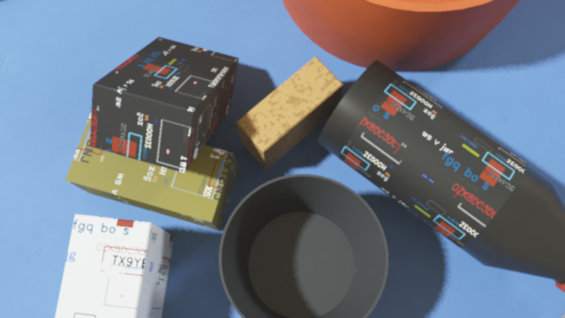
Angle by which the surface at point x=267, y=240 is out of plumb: 90°
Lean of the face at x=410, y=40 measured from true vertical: 2°
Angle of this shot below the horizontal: 76°
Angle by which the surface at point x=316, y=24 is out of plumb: 4°
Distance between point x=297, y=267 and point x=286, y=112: 3 inches
